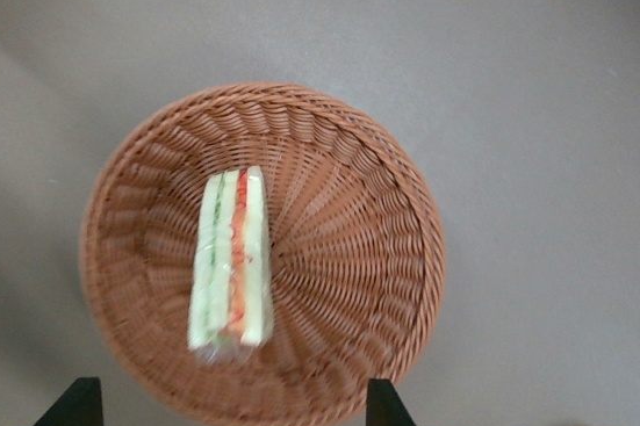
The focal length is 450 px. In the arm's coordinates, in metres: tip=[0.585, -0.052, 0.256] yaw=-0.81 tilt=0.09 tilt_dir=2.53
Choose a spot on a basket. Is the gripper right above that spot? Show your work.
Basket: at (357, 245)
Where the gripper would land: (278, 251)
Gap right in the image ≈ 0.068 m
Gap up in the image ≈ 0.004 m
Image right, in the arm's axes = (cos(yaw), sin(yaw)) = (cos(-0.81), sin(-0.81)) = (0.689, -0.724)
Image up, in the arm's axes = (-sin(yaw), cos(yaw)) = (0.724, 0.689)
Move = gap right × image right + gap up × image up = 0.068 × (0.689, -0.724) + 0.004 × (0.724, 0.689) = (0.050, -0.046) m
New position = tip + move = (0.585, -0.052) + (0.050, -0.046) = (0.635, -0.098) m
Length of the move = √(0.050² + (-0.046)²) = 0.068 m
Lined up (within 0.02 m)? 0.068 ≥ 0.02, so no
